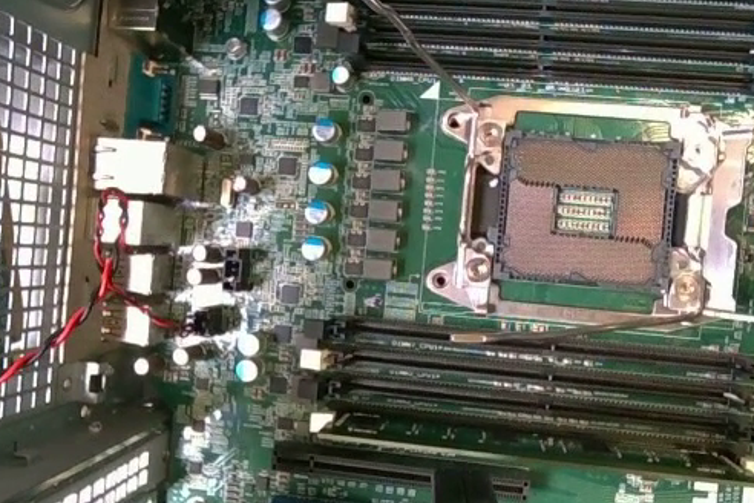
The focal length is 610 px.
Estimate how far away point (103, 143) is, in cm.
19.6
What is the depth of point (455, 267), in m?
0.212
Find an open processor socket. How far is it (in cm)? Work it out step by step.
Position in the image: (587, 204)
Edge pixels: (461, 202), (724, 221)
Size in pixels = sqrt((724 - 461)^2 + (221 - 202)^2) = 264 px
True size ≈ 8.6 cm
Depth = focal length * true size / size in pixels = 610 * 8.6 / 264 = 19.9 cm
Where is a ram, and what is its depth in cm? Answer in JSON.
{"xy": [541, 439], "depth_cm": 19.9}
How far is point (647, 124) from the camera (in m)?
0.207
